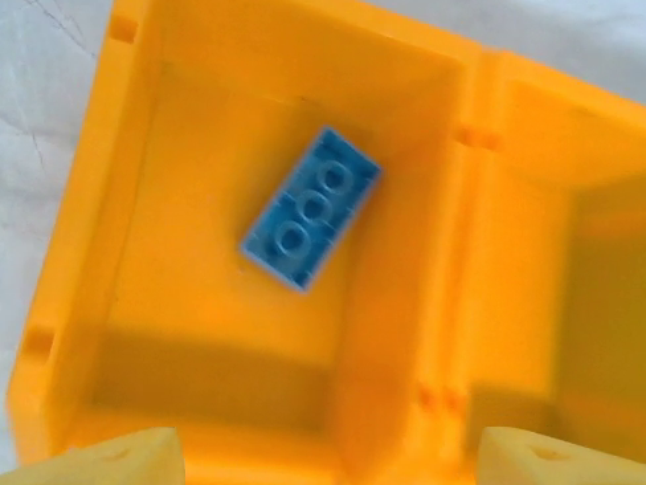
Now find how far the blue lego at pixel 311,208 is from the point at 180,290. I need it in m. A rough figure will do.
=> 0.06 m.
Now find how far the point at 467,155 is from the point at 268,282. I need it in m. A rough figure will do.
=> 0.10 m.
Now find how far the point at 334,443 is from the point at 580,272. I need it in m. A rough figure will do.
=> 0.15 m.
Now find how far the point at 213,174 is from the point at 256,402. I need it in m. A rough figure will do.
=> 0.10 m.
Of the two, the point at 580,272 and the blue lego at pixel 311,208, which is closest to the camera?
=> The blue lego at pixel 311,208.
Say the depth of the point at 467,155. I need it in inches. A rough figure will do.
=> 7 in.
